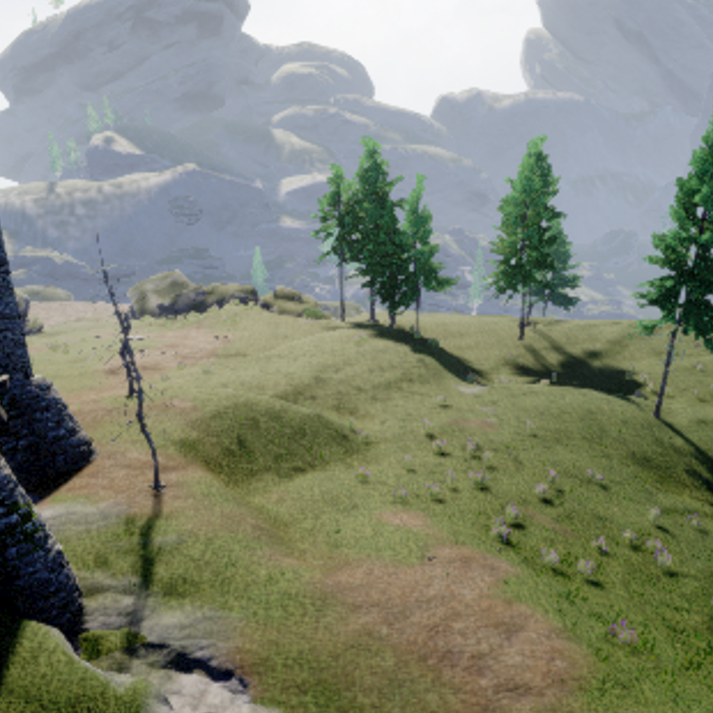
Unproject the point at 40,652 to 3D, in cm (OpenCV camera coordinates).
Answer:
(-721, 680, 1590)

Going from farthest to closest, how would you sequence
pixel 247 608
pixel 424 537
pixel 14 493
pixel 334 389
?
pixel 334 389 → pixel 424 537 → pixel 247 608 → pixel 14 493

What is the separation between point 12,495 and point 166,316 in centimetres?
5933

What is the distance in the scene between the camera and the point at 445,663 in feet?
58.7

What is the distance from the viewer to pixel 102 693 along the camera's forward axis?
49.5 feet

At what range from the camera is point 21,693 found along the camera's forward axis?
49.0ft

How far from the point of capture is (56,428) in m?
27.0

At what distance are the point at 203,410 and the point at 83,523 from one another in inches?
395

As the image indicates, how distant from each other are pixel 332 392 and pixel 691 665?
24.1 m

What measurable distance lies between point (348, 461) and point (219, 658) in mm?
14388

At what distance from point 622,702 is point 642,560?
10.2 m

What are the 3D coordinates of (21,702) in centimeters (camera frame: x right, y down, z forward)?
(-716, 745, 1477)

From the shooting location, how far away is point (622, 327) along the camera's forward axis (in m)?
57.8

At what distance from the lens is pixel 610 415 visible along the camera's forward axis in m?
37.9

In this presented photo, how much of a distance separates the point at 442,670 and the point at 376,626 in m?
2.30

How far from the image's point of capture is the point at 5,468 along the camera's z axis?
58.6 feet

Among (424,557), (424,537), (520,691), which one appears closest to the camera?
(520,691)

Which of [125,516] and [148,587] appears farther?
[125,516]

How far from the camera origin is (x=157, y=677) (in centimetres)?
1726

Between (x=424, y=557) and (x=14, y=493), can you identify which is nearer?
(x=14, y=493)

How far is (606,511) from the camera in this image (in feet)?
94.3

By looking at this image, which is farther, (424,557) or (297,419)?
(297,419)

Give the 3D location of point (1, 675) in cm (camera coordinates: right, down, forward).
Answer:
(-783, 707, 1528)
